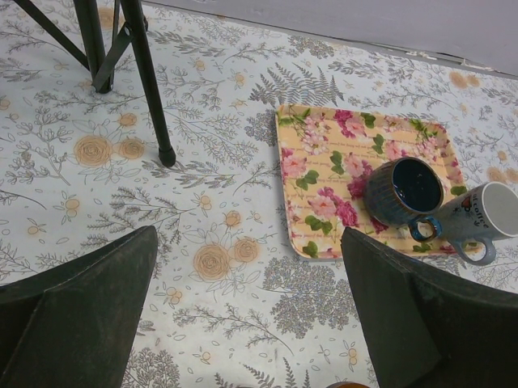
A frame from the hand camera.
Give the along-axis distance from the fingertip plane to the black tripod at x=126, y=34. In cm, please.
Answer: approximately 17.1 cm
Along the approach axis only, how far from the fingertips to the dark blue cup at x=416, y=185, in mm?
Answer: approximately 195 mm
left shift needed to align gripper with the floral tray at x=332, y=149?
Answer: no
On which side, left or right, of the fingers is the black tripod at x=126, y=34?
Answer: left
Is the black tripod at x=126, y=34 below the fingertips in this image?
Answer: no
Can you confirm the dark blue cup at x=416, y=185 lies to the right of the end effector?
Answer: yes
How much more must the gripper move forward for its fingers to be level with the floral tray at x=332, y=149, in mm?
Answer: approximately 254 mm
